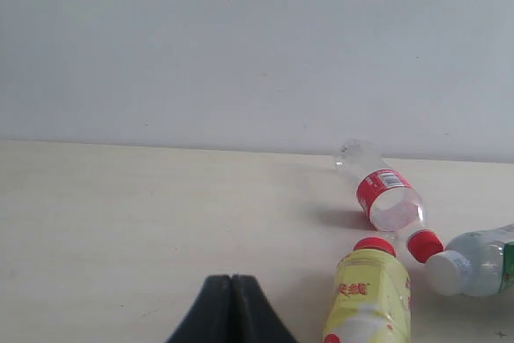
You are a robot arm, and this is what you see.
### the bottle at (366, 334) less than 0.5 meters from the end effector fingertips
yes

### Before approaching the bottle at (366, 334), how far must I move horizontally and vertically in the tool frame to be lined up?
right by 0.093 meters; down by 0.127 meters

